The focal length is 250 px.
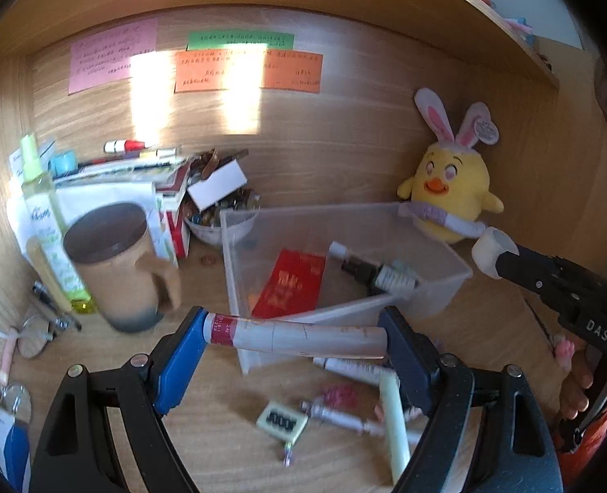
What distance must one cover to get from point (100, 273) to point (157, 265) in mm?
53

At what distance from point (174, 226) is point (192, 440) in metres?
0.23

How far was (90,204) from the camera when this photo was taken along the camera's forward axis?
0.18m

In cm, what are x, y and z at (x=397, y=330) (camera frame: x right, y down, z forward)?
(3.8, 3.4, 9.1)

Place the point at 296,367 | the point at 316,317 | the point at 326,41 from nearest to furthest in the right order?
the point at 316,317 < the point at 296,367 < the point at 326,41

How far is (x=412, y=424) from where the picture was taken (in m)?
0.17

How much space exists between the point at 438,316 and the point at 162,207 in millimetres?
358

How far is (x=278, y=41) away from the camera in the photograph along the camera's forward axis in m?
0.26

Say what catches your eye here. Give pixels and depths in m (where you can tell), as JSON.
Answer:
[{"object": "tube", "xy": [299, 338], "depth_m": 0.097}, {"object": "clear bin", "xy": [429, 273]}]

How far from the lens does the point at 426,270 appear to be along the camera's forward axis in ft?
1.01

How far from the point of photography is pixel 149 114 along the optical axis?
26.3 cm

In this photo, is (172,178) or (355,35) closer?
(172,178)

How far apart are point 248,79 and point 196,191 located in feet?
0.57

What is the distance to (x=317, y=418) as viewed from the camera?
0.567 ft

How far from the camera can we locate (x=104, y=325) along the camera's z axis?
207 millimetres

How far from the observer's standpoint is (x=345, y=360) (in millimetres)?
211

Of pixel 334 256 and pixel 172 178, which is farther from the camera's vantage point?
pixel 334 256

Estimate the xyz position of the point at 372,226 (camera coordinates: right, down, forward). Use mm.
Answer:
(102, -29, 358)
